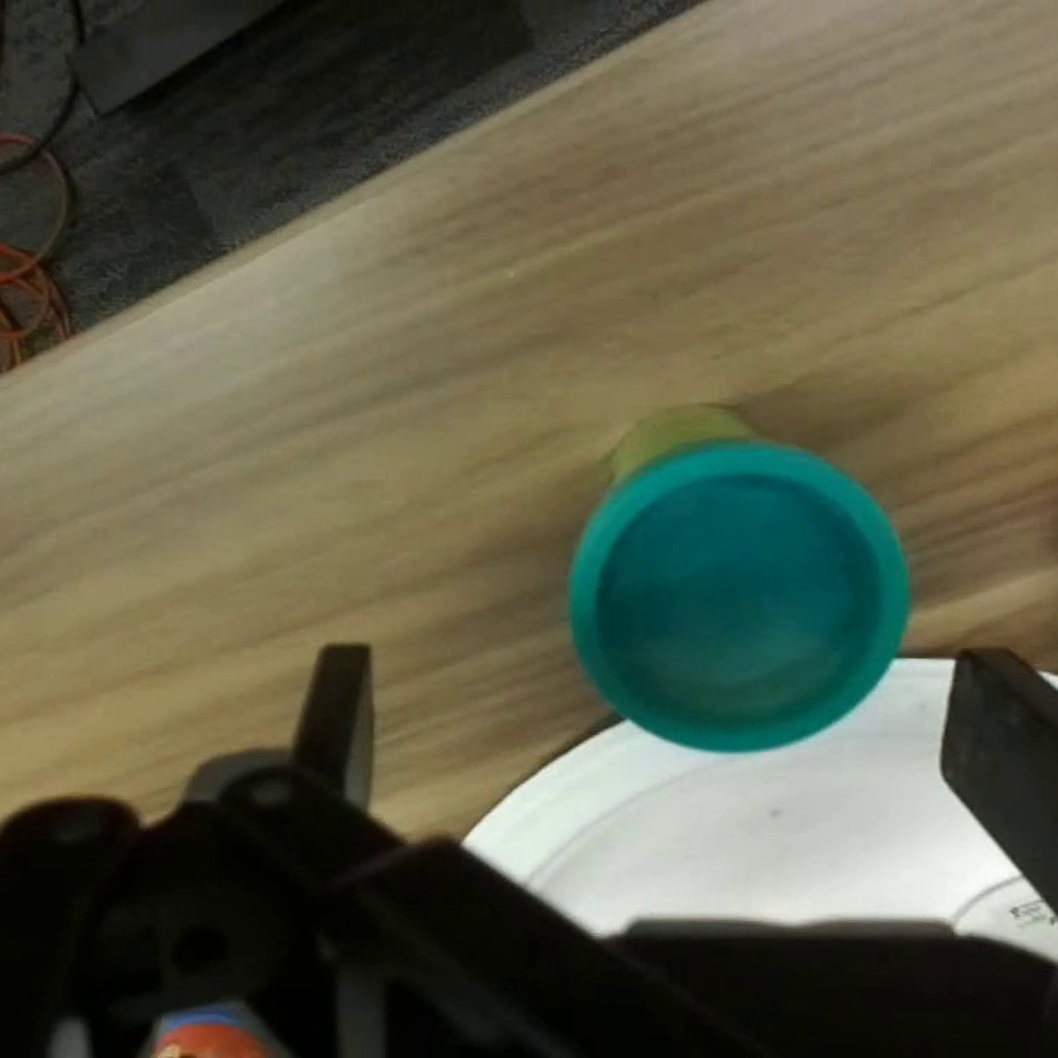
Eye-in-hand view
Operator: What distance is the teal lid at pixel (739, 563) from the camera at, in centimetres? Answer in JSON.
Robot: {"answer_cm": 16.8}
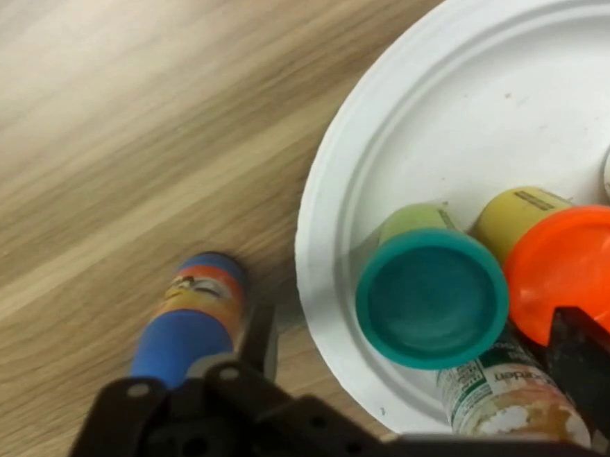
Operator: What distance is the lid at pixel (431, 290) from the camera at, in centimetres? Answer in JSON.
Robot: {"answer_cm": 17.2}
